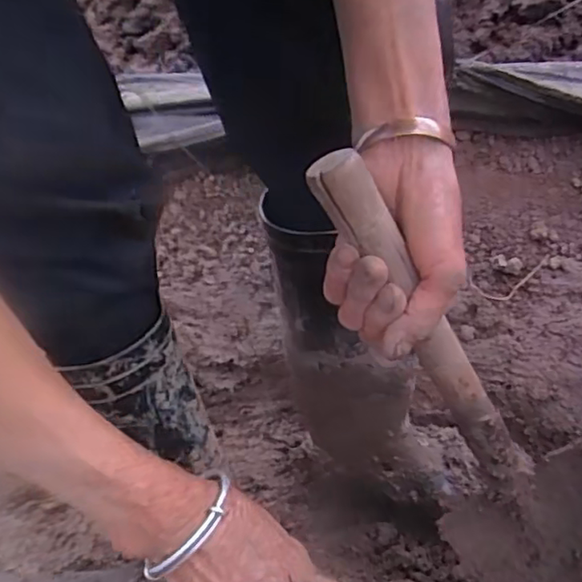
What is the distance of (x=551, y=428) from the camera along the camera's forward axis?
61.0cm

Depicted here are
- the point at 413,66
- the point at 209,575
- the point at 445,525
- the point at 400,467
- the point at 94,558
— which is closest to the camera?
the point at 209,575

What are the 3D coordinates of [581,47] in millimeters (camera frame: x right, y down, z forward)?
(409, -337, 845)

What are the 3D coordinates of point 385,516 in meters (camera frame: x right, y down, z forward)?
(0.102, 0.247, 0.620)

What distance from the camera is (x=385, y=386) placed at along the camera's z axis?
0.526 meters

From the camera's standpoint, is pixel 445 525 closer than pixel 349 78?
No

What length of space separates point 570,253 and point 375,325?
0.440 meters

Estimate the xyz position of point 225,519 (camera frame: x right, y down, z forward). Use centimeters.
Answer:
(-3.4, 12.0, 31.0)

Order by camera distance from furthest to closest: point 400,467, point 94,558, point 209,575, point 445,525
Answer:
point 94,558
point 400,467
point 445,525
point 209,575

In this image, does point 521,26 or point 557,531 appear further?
point 521,26

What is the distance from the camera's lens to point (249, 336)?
2.605 feet

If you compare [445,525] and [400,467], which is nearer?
[445,525]

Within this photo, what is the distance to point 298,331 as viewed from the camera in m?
0.500

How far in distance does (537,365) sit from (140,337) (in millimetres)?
443

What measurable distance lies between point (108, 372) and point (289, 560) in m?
0.156

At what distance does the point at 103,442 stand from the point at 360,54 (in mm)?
240

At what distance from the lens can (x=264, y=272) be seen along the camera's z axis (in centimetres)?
82.4

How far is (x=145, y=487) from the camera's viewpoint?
296mm

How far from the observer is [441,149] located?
12.95 inches

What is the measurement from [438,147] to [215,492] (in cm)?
21.8

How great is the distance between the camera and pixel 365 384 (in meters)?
0.530

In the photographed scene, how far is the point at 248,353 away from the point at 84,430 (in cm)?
49.8

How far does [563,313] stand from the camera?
2.107 feet
